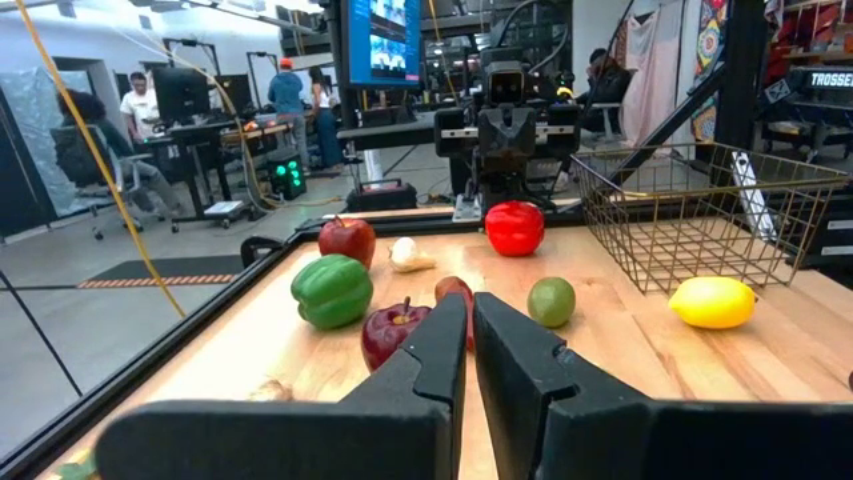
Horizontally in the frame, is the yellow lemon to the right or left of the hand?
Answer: right
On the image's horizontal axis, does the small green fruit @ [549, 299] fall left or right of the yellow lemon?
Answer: left
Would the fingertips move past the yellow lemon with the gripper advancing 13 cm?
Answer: no
